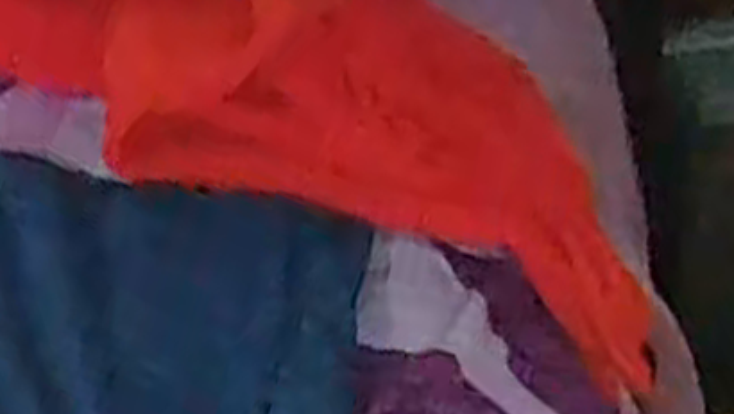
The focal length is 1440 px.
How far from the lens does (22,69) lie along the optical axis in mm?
644

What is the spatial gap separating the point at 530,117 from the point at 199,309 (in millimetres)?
159

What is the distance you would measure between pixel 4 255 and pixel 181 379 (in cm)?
9.8

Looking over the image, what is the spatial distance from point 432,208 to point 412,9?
9.8cm

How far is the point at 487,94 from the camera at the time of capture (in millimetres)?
591

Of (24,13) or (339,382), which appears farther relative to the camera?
(24,13)

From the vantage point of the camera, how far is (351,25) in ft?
2.01

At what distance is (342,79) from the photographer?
1.989ft

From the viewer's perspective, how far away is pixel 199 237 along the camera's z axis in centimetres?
55.2

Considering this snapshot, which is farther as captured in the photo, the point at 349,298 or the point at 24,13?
the point at 24,13

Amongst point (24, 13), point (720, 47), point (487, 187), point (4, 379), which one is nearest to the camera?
point (4, 379)

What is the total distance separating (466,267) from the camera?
1.871 feet

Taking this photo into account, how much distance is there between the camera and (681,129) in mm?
844

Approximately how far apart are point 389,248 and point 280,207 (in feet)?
0.15

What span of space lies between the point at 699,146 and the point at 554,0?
0.12 meters

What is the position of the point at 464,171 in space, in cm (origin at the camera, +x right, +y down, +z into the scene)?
(4.0, -1.5, 59.0)

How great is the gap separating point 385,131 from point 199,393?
0.497ft

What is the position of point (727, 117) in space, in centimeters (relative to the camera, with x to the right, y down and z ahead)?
(20.8, -5.2, 83.4)

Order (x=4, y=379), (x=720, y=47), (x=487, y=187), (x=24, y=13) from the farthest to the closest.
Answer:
(x=720, y=47), (x=24, y=13), (x=487, y=187), (x=4, y=379)

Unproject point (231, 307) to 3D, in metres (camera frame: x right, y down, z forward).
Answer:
(-0.050, 0.037, 0.529)

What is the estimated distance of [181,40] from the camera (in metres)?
0.61

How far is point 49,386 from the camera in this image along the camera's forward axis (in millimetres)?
512

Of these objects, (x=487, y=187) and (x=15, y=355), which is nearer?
(x=15, y=355)
